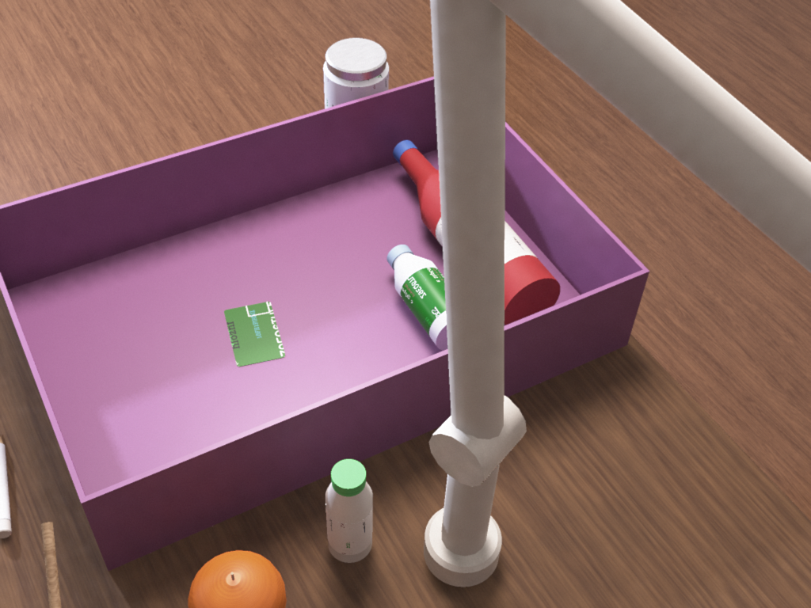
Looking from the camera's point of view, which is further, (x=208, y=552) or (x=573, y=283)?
(x=573, y=283)

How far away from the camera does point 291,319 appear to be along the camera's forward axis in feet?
3.747

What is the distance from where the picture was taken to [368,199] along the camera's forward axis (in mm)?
1284

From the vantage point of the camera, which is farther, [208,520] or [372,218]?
[372,218]

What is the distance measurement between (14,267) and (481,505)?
2.049ft

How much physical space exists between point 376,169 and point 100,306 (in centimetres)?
40.0

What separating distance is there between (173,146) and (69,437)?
64.04 inches

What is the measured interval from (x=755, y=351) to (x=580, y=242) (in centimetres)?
115.5

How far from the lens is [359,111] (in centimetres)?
123.9

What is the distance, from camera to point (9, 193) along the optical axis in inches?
94.74

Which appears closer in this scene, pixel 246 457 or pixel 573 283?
pixel 246 457

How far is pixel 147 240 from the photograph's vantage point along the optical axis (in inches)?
47.74

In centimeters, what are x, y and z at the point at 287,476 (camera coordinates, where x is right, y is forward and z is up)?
(-11.5, 97.1, -16.7)

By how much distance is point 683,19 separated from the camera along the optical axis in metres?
3.016

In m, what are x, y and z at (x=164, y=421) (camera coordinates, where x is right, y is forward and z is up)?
(-0.250, 1.042, -0.122)

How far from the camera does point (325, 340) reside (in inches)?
44.19

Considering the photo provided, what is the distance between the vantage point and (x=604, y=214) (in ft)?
7.943
